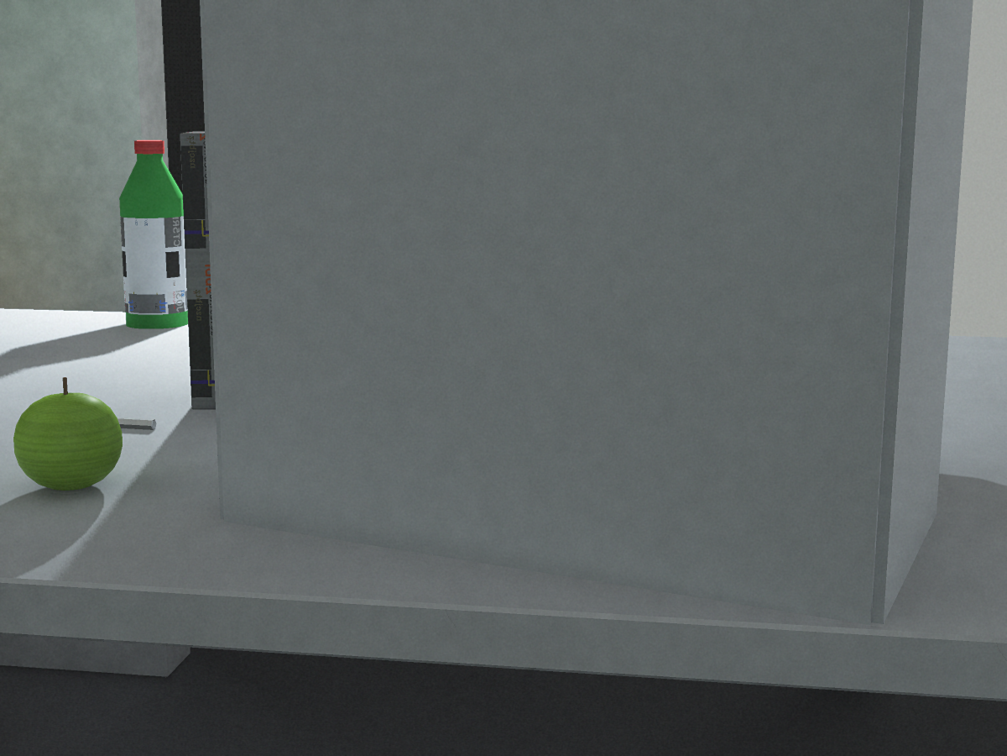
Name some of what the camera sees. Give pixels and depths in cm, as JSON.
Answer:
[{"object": "bottle", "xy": [153, 243], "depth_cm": 136.7}]

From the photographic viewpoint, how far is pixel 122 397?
3.471ft

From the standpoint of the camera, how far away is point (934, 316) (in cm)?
67.3

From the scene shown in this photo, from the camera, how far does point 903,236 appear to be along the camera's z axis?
0.566 metres

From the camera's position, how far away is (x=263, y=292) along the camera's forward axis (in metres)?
0.705

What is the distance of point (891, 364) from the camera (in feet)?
1.896

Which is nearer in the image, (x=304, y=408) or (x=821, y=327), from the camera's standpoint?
(x=821, y=327)

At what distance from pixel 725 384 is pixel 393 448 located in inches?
7.11

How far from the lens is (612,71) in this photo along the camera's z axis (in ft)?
1.979

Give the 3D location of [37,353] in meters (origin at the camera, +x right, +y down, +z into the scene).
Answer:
(-0.435, -0.023, 1.246)

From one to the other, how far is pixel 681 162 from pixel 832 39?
0.272ft

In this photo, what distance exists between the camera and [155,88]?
2458mm

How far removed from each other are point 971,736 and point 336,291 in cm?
205.2

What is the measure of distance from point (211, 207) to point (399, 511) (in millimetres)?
191

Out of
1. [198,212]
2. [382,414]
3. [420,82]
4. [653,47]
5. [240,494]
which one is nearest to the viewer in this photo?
[653,47]

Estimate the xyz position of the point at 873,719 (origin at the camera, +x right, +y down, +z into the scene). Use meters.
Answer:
(0.680, 0.626, 2.450)

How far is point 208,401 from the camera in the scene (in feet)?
3.335

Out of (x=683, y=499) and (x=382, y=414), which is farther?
(x=382, y=414)
